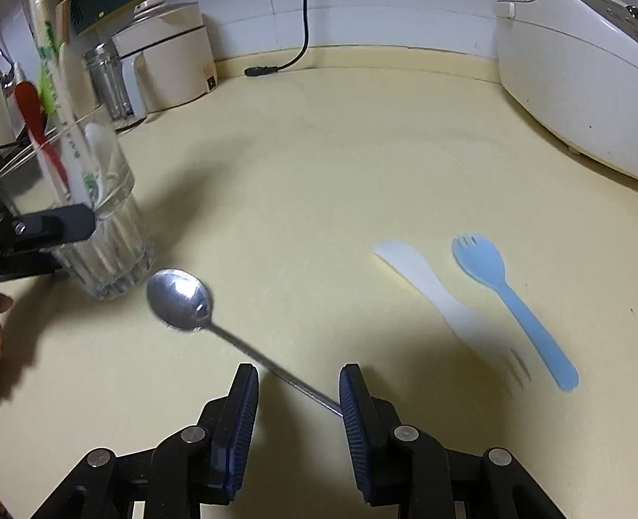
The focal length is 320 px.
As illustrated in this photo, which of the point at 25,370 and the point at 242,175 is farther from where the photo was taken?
the point at 242,175

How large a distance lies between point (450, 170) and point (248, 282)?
0.599 ft

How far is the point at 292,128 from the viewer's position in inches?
13.00

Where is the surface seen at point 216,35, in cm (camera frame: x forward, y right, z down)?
(51.1, -19.4, -46.5)

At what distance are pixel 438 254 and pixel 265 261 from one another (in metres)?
0.102

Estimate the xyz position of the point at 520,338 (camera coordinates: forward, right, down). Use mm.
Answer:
(133, 101, 36)

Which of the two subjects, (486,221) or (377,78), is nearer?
(486,221)

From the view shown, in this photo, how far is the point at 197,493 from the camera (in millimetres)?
58

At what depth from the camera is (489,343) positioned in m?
0.134

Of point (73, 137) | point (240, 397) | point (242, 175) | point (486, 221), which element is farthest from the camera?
point (242, 175)

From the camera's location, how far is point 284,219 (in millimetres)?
215

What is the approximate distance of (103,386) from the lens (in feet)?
0.444

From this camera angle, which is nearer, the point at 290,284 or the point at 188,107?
the point at 290,284

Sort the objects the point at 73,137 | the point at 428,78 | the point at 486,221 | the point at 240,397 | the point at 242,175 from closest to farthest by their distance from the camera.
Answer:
the point at 240,397 → the point at 73,137 → the point at 486,221 → the point at 242,175 → the point at 428,78

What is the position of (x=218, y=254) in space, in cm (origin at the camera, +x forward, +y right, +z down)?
(19.8, -6.4, -0.4)

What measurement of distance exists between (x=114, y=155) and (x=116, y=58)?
1.571 feet

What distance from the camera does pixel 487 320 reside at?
143 millimetres

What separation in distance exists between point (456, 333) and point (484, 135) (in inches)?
9.68

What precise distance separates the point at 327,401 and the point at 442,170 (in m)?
0.202

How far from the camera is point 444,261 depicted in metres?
0.173

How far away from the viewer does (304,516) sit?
91mm

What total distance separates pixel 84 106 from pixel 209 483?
7.82 inches

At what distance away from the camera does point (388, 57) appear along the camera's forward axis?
19.11 inches
